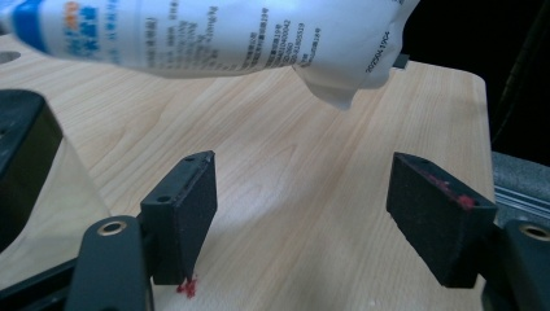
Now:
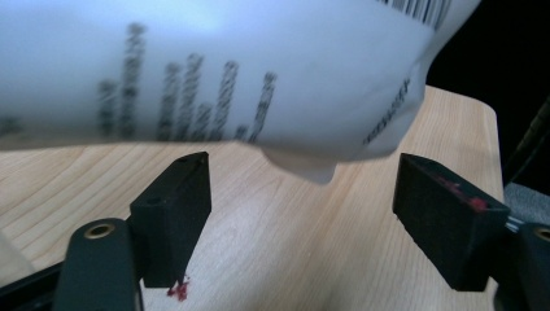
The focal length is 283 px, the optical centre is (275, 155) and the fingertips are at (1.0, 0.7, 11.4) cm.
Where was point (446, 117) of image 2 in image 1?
[439, 87]
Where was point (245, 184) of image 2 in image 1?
[264, 151]
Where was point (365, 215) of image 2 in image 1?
[366, 172]
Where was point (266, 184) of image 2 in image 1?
[282, 150]
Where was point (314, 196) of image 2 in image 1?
[325, 155]
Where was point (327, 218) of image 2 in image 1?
[332, 180]
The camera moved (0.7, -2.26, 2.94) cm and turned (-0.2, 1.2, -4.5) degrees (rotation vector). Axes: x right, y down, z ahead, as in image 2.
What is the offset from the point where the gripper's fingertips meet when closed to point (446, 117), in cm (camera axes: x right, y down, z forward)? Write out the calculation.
Match in image 1: (439, 87)
Lens distortion: small
With the camera's turn undone = (439, 87) rotated by (0.2, -1.2, 4.5) degrees = (436, 99)
Shift in y = 99 − 117 = -18 px
Pixels from centre = 99 − 155 = -56 px
Depth = (focal length × move down − pixels from centre × move ahead) / shift = (283 × (-2.26) − (-56) × 2.94) / (-18) = (-639.58 − (-164.64)) / (-18) = -474.94 / (-18) = 26.4 cm
Right of the camera ≈ 16.2 cm
Down from the camera ≈ -3.6 cm
From the fingertips = (right, down, depth) − fingertips = (16.2, -3.6, 26.4) − (1.0, 0.7, 11.4) = (15.2, -4.3, 15.0) cm
Would closing now pinch that exact spot? no
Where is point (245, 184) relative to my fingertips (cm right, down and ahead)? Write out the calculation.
Match in image 1: (264, 151)
Lens distortion: small
With the camera's turn undone = (264, 151) rotated by (0.2, -1.2, 4.5) degrees = (258, 149)
Shift in y = 149 − 184 = -35 px
Pixels from centre = 149 − 155 = -6 px
Depth = (focal length × move down − pixels from centre × move ahead) / shift = (283 × (-2.26) − (-6) × 2.94) / (-35) = (-639.58 − (-17.64)) / (-35) = -621.94 / (-35) = 17.8 cm
Right of the camera = (x − centre x) × depth / focal length = (245 − 275) × 17.8 / 283 = -1.9 cm
Down from the camera = (y − centre y) × depth / focal length = (184 − 155) × 17.8 / 283 = 1.8 cm
From the fingertips = (right, down, depth) − fingertips = (-1.9, 1.8, 17.8) − (1.0, 0.7, 11.4) = (-2.9, 1.1, 6.4) cm
Would closing now pinch that exact spot? no
